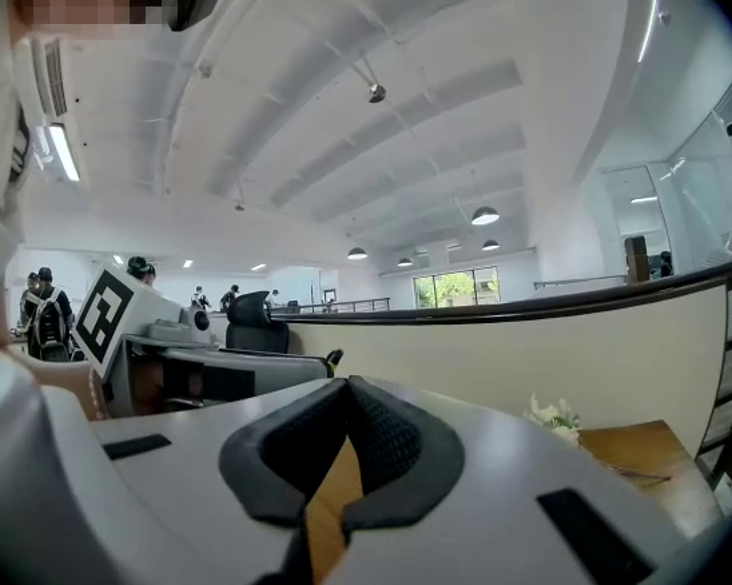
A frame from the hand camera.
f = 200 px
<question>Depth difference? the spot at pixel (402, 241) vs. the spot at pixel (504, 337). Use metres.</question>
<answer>5.49 meters</answer>
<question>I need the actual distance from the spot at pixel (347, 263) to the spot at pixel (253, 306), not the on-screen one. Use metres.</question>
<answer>4.92 meters</answer>
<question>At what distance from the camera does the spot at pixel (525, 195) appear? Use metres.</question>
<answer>4.01 meters</answer>
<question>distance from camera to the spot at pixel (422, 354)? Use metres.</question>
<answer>0.55 meters</answer>
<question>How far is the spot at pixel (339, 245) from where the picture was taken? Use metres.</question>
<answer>5.68 meters</answer>
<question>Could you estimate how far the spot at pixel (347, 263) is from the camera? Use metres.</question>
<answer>5.70 meters</answer>
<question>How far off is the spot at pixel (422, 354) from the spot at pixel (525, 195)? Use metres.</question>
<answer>5.76 meters</answer>
